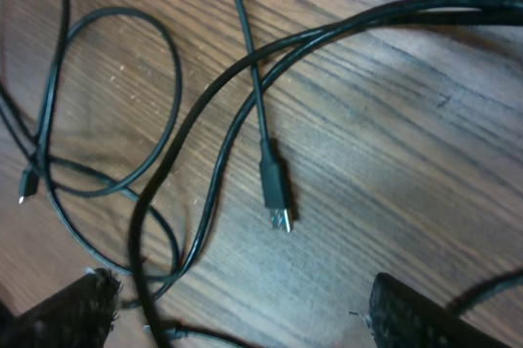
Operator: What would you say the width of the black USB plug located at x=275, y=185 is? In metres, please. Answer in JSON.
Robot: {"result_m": 0.013}
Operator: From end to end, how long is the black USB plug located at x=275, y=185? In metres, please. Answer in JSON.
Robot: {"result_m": 0.048}
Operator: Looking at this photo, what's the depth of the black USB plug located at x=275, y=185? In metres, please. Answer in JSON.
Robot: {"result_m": 0.162}
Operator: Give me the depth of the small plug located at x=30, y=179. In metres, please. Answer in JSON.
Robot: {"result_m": 0.252}
